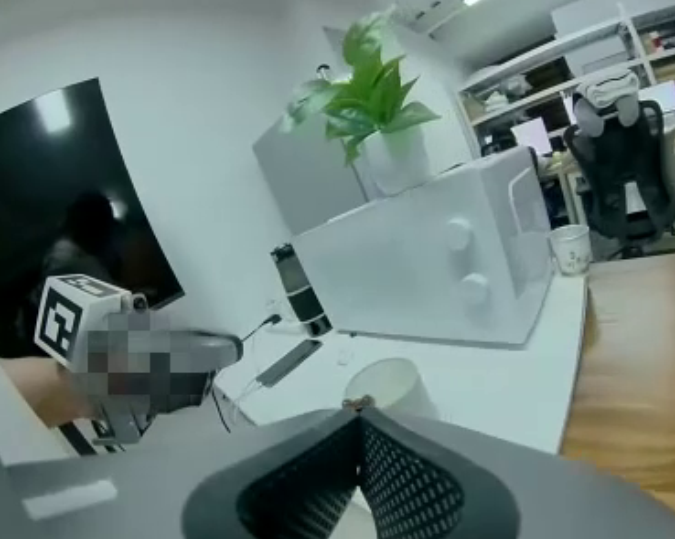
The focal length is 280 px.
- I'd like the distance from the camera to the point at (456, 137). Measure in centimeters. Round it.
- around 254 cm
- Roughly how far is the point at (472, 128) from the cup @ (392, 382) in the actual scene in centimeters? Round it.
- around 325 cm
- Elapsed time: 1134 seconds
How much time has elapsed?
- 1134 seconds
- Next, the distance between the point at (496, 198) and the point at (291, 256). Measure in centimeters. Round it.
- around 50 cm
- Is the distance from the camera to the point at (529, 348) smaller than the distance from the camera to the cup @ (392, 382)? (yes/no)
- no
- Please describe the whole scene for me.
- This is a tilted view of an indoor workspace, with dark gripper fingers in the foreground pointing at a white table. On the table are cups and a white box with two round knobs and a leafy green plant on top, while another hand-held device with a black-and-white marker is at the left near a dark screen. Shelves and an office chair stand in the background.
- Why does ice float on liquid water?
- Ice floats because water expands as it freezes, making ice less dense than liquid water.
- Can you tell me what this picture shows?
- A gripper reaches toward a white table with a cup on it and a white appliance-like box topped by a potted plant.
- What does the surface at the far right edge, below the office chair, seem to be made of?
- Light brown wood
